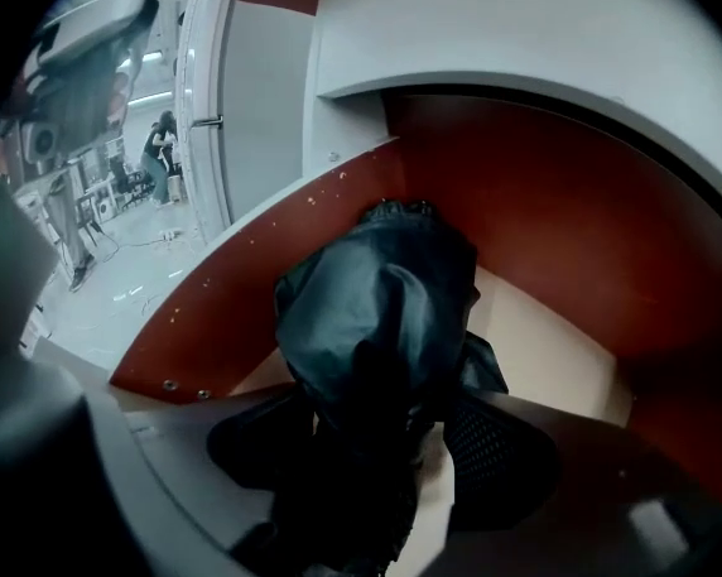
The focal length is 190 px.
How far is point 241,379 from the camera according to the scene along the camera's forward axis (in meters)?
0.145

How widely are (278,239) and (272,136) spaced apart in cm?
41.7

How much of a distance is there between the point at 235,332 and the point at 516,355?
21.1cm

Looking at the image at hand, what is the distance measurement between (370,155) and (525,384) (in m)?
0.209

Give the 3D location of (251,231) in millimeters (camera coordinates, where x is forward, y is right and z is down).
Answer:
(107, -67, -35)

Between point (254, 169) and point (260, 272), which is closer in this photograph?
point (260, 272)

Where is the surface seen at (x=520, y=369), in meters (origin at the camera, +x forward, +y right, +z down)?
(0.106, 0.117, 0.059)

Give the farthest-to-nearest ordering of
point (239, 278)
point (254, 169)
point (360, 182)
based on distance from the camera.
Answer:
point (254, 169) → point (360, 182) → point (239, 278)

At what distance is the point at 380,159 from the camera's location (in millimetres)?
143

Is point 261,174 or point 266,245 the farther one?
point 261,174

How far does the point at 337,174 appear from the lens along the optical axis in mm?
127

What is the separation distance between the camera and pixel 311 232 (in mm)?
136

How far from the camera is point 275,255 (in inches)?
4.94

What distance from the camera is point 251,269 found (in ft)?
0.386

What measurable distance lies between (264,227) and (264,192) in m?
0.399

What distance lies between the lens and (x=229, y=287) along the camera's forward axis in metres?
0.111

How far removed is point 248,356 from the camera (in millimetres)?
143

